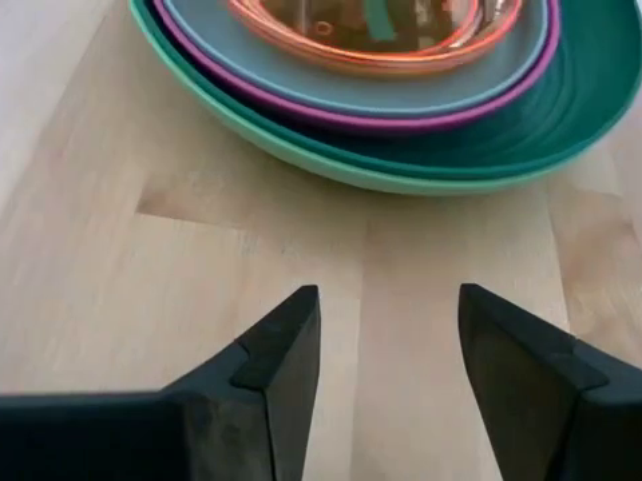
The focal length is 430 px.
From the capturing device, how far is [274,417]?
0.214ft

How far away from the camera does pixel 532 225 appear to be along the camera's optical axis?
202mm

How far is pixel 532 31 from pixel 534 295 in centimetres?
12.2

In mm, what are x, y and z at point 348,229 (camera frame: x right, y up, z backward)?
(12, 5, -187)

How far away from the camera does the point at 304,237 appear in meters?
0.18

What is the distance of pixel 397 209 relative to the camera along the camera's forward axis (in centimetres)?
19.6

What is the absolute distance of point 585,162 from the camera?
0.748ft

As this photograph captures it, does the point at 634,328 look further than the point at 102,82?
No

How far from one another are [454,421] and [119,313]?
4.98 inches

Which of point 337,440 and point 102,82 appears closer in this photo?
point 337,440

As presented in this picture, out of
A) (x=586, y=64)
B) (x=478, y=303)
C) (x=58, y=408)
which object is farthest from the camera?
(x=586, y=64)

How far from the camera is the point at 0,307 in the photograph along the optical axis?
151 mm

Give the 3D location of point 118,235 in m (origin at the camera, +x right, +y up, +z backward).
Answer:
(-0.077, 0.002, -0.171)

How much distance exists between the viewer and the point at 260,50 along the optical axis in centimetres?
17.6

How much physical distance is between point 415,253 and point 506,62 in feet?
0.31

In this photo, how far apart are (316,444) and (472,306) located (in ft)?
0.28

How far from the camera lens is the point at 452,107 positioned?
0.17 meters

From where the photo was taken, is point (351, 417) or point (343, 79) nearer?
point (351, 417)

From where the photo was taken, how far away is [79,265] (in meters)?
0.16

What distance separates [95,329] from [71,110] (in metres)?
0.10

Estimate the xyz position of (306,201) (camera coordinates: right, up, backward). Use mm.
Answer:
(-6, 17, -191)

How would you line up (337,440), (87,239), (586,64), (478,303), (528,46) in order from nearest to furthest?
(478,303)
(337,440)
(87,239)
(528,46)
(586,64)

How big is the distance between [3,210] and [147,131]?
0.205 ft
